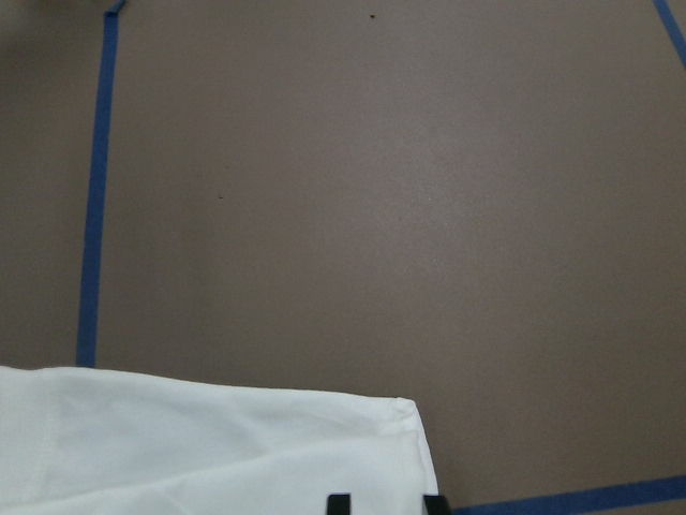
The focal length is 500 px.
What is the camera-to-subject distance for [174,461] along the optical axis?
24.1cm

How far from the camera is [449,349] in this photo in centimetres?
26.4

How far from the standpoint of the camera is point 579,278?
28.0cm

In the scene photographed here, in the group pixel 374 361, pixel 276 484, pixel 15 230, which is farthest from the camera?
pixel 15 230

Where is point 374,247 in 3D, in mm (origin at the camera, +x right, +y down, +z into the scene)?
(18, -5, 287)

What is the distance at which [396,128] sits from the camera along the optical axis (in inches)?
12.56

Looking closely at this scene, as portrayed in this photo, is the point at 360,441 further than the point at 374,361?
No

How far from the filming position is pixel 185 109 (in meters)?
0.324

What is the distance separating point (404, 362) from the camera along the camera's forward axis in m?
0.261

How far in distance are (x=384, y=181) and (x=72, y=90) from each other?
21.8 centimetres

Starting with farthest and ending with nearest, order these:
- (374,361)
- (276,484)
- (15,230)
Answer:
(15,230)
(374,361)
(276,484)

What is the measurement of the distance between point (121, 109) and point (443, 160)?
0.211m

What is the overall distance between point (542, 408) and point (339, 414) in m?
0.104

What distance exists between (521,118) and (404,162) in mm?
85

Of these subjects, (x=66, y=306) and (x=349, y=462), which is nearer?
(x=349, y=462)

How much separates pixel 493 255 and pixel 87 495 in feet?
0.793

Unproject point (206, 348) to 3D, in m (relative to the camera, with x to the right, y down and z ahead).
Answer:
(-0.073, 0.049, 0.264)

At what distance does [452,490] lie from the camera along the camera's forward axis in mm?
237

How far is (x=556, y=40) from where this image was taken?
13.74 inches

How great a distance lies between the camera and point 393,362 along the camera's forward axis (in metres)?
0.261

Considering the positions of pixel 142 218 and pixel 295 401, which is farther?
pixel 142 218

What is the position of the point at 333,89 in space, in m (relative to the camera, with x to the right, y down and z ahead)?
(-0.007, -0.111, 0.331)

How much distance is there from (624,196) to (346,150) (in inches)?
6.75
